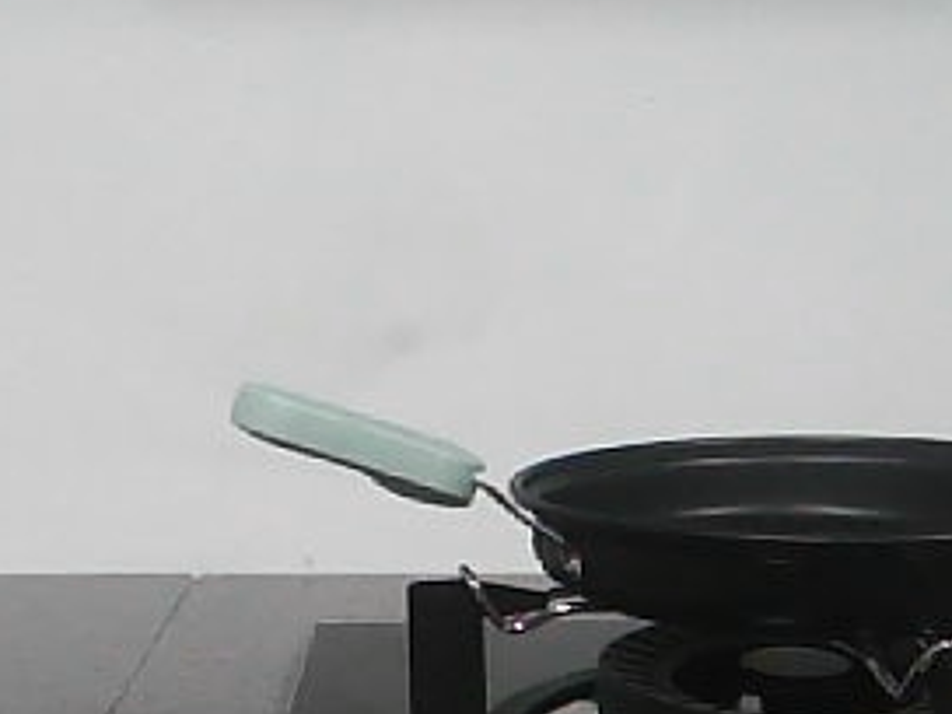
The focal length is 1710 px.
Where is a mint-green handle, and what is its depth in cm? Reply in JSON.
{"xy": [407, 460], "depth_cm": 38.3}
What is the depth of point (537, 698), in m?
0.510
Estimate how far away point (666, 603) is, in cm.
39.7
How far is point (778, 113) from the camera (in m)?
0.699
